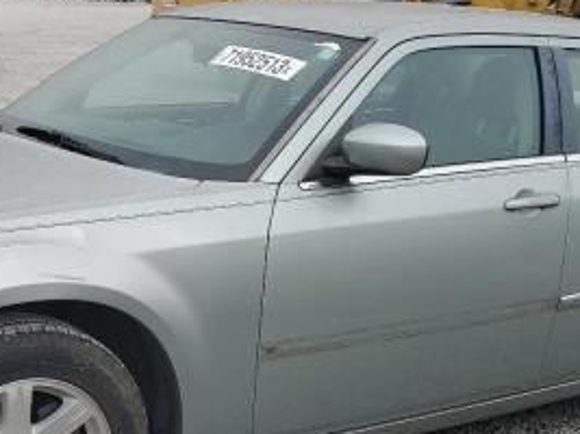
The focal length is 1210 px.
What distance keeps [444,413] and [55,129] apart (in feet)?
5.26

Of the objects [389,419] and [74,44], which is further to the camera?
[74,44]

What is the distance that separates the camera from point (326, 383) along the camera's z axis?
3.64 metres

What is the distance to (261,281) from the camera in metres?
3.42

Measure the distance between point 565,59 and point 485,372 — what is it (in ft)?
3.92

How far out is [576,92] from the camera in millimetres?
4456

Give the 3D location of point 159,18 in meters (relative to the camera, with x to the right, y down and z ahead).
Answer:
(-0.51, -0.77, 4.79)

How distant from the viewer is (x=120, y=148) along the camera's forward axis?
12.4 feet

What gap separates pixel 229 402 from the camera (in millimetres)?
3435

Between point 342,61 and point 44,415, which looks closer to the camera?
point 44,415

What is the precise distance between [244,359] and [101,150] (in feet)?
2.78

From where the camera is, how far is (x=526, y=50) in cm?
437

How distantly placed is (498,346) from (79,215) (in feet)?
5.22

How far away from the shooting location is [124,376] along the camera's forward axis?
10.5 ft

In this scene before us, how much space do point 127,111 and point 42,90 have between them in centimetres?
52

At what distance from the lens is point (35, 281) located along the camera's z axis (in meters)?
3.01

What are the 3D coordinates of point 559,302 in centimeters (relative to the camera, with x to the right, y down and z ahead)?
(91, 29, 420)

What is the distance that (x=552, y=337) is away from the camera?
4.23 meters

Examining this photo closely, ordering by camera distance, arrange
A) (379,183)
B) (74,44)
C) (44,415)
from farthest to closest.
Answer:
(74,44), (379,183), (44,415)

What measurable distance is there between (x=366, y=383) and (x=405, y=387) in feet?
0.60

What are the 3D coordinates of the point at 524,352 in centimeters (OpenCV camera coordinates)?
(79, 46, 416)

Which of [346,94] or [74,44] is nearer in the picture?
[346,94]

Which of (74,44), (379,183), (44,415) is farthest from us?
(74,44)
